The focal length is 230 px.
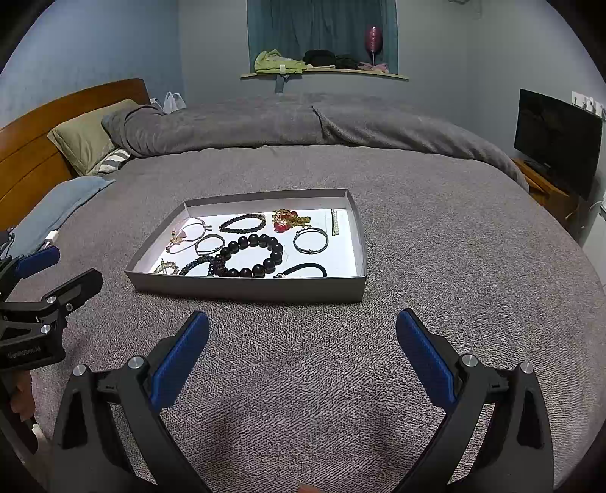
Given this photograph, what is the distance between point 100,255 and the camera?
0.327m

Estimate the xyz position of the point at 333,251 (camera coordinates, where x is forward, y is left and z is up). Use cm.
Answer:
(29.0, -4.2, -0.3)

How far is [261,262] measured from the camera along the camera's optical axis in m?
0.287

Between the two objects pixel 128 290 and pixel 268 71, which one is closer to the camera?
pixel 128 290

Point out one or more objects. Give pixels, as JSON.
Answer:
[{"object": "large black bead bracelet", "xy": [250, 256]}]

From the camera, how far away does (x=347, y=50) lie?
1.911m

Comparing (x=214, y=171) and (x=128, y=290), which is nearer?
(x=128, y=290)

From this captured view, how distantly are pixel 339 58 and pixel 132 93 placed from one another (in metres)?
1.920

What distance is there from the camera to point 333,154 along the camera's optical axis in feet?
2.001

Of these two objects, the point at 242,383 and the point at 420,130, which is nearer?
the point at 242,383

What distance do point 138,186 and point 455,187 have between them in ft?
2.867

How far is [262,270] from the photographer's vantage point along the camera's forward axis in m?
0.263

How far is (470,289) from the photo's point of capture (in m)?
0.216

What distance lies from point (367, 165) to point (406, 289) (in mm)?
395

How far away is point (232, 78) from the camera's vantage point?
179.5 cm

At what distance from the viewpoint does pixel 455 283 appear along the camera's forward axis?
226mm

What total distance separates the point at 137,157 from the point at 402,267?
1.178 meters

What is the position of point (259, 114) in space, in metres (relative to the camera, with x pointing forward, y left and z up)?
(0.783, 0.157, 0.517)
